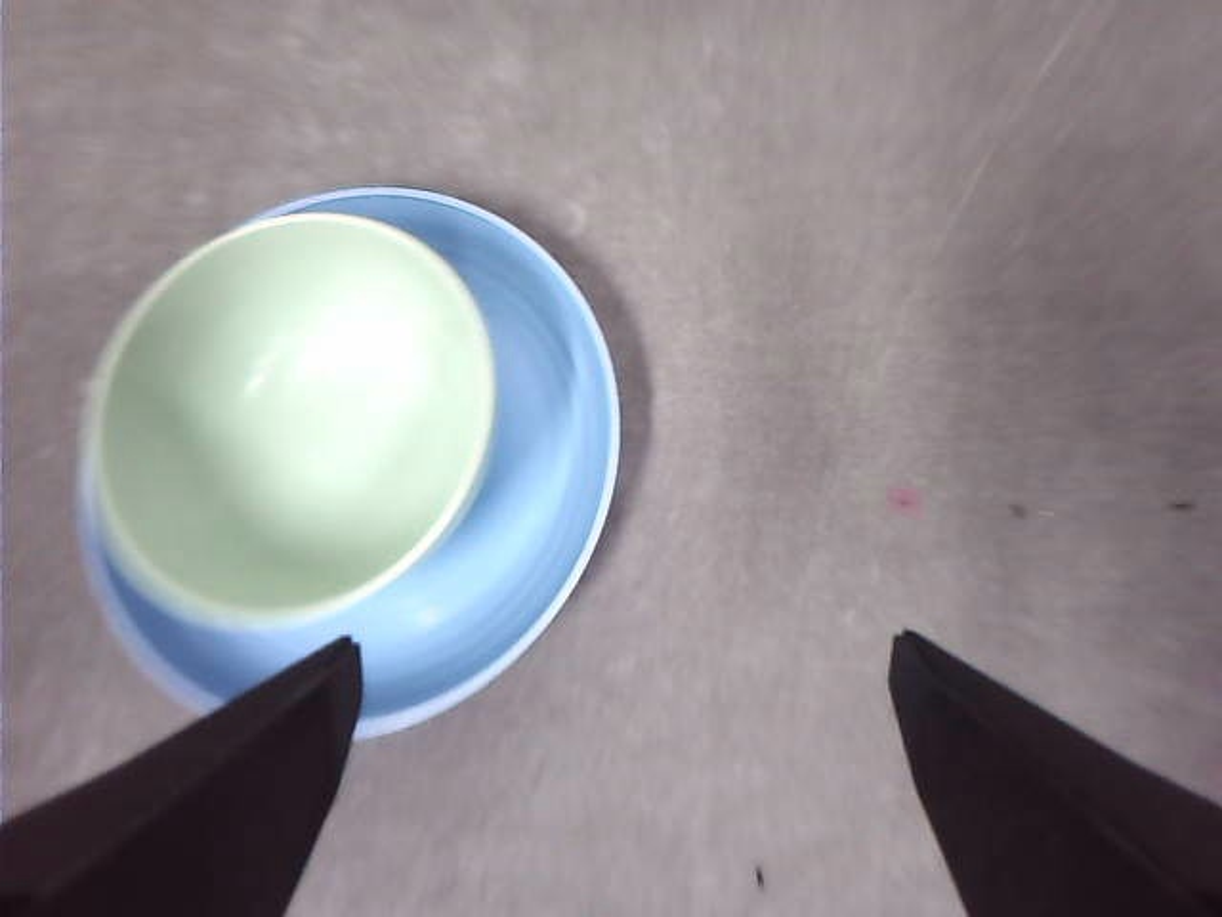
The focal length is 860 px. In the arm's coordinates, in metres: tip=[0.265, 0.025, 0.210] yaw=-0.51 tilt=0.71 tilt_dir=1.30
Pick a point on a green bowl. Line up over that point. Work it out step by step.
Green bowl: at (291, 409)
Going straight down, the gripper lands at: (731, 706)
Error right in the picture ≈ -0.170 m
Error up in the picture ≈ 0.113 m
Picture right, in the arm's axes = (cos(yaw), sin(yaw)) = (cos(-0.51), sin(-0.51)) = (0.873, -0.488)
Picture up, in the arm's axes = (-sin(yaw), cos(yaw)) = (0.488, 0.873)
Move = error right * picture right + error up * picture up = -0.170 * (0.873, -0.488) + 0.113 * (0.488, 0.873) = (-0.093, 0.182) m
New position = tip + move = (0.265, 0.025) + (-0.093, 0.182) = (0.172, 0.207) m
Length of the move = sqrt((-0.093)^2 + 0.182^2) = 0.204 m
Already lined up (within 0.02 m)? 0.204 >= 0.02, so no
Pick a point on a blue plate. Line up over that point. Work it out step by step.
Blue plate: at (464, 612)
Going straight down, the gripper lands at: (731, 706)
Error right in the picture ≈ -0.094 m
Error up in the picture ≈ 0.033 m
Picture right, in the arm's axes = (cos(yaw), sin(yaw)) = (cos(-0.51), sin(-0.51)) = (0.873, -0.488)
Picture up, in the arm's axes = (-sin(yaw), cos(yaw)) = (0.488, 0.873)
Move = error right * picture right + error up * picture up = -0.094 * (0.873, -0.488) + 0.033 * (0.488, 0.873) = (-0.066, 0.075) m
New position = tip + move = (0.265, 0.025) + (-0.066, 0.075) = (0.199, 0.100) m
Length of the move = sqrt((-0.066)^2 + 0.075^2) = 0.100 m
Already lined up (within 0.02 m)? 0.100 >= 0.02, so no
